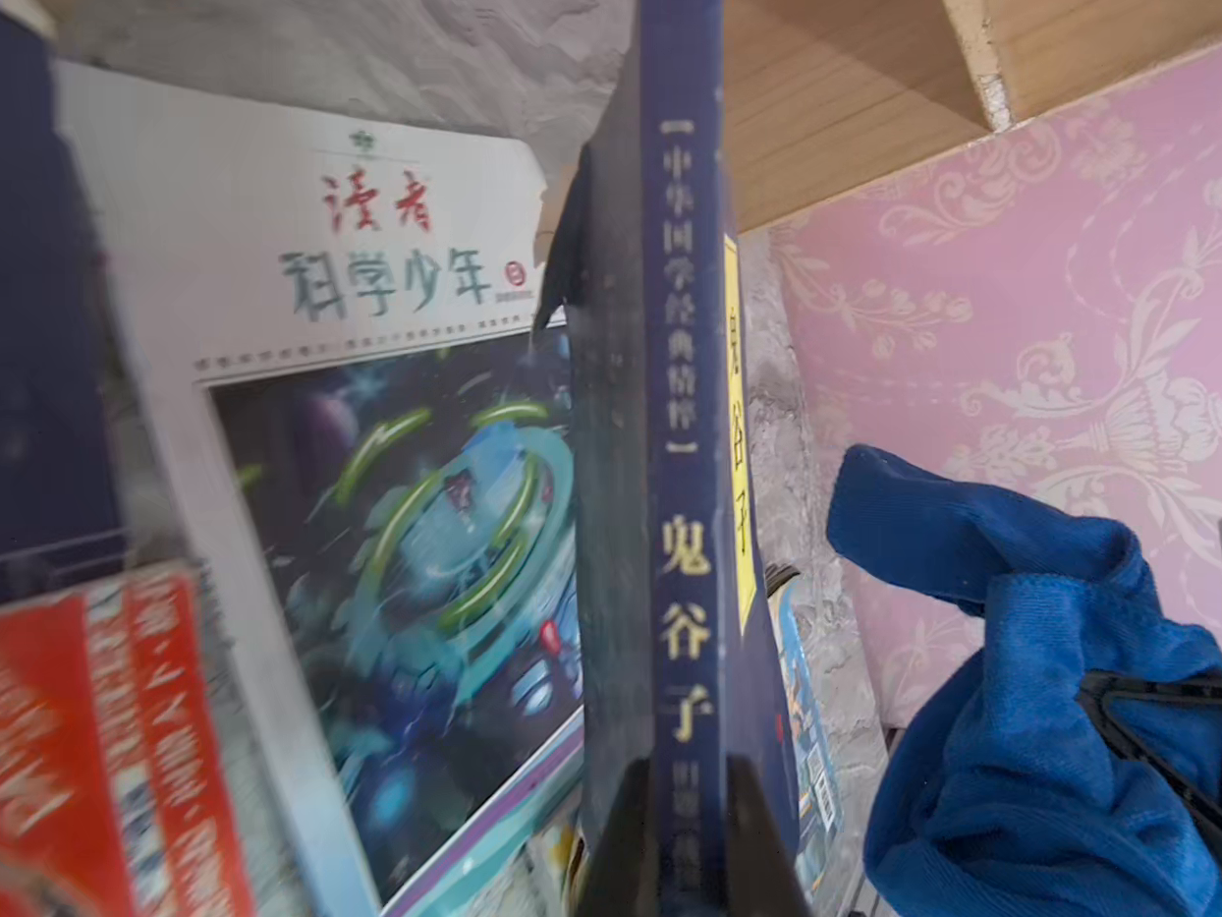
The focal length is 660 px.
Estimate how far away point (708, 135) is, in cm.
7.0
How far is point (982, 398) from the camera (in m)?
0.61
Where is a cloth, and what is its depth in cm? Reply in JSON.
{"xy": [1032, 843], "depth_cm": 21.8}
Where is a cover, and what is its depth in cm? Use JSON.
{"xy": [319, 249], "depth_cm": 22.8}
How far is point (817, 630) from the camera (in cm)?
53.8
